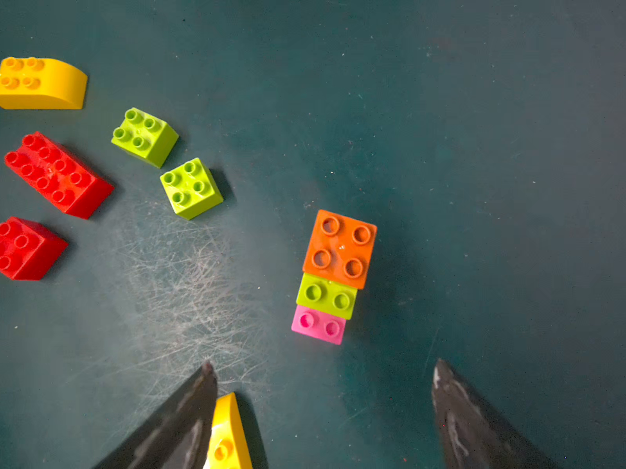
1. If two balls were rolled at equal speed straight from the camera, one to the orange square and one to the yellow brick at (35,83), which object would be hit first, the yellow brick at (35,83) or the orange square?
the orange square
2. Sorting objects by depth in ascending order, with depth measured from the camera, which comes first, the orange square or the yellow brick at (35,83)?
the orange square
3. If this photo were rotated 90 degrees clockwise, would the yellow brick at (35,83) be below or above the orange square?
above
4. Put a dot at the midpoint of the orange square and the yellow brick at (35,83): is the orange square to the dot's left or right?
right
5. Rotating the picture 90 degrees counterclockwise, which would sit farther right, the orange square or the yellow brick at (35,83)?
the orange square
